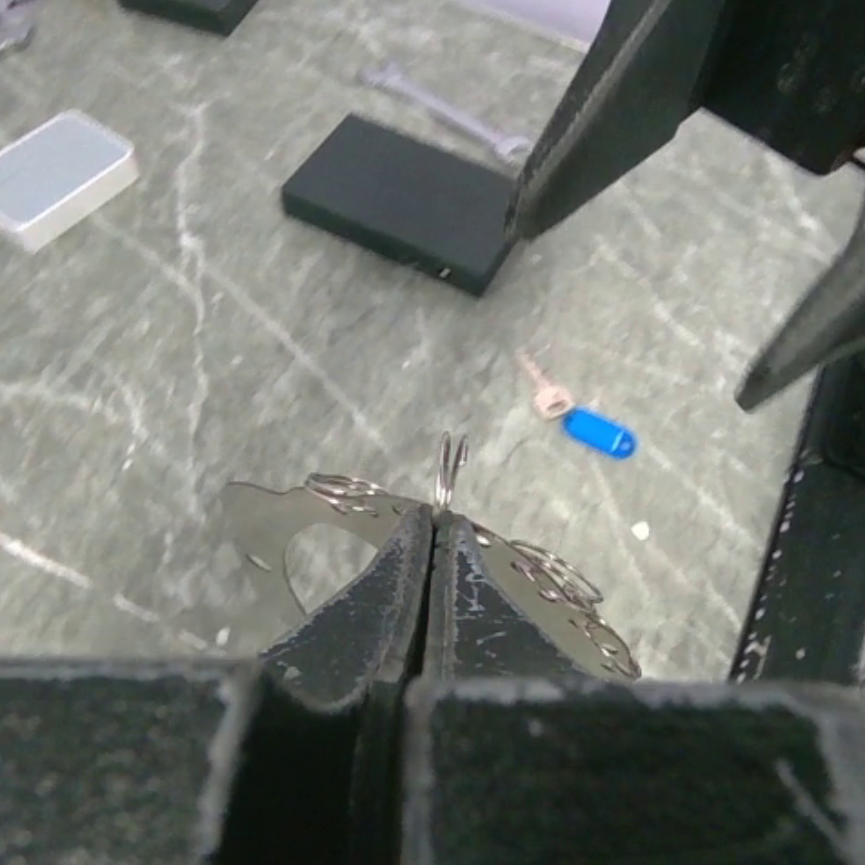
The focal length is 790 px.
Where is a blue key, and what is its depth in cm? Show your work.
Position in the image: (595, 429)
Opposite edges: (565, 416), (633, 450)
Span in the image = sqrt((633 - 565)^2 + (450 - 416)^2) = 76 px
True span: about 4.8 cm
Depth = focal length * true span / span in the image = 790 * 4.8 / 76 = 49.9 cm
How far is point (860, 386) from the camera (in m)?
0.521
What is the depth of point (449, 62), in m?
0.675
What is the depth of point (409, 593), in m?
0.101
